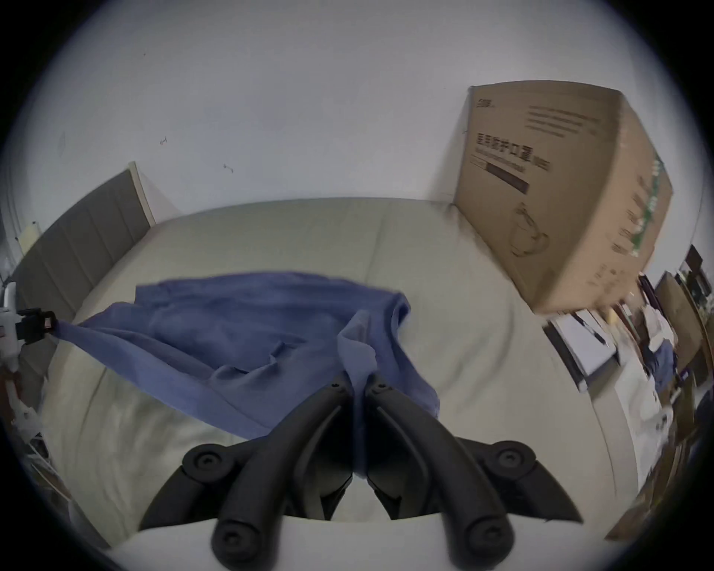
Question: The spot at pixel (172, 309) and the spot at pixel (482, 229): which is further from the camera?
Answer: The spot at pixel (482, 229).

Question: How far is the spot at pixel (482, 229) to the spot at pixel (400, 122)?
Answer: 46.2 cm.

Question: Find the depth of the spot at pixel (400, 122).
Answer: 59.1 cm.

Question: Find the distance between the spot at pixel (296, 463) and the camera.
Answer: 4.5 cm.

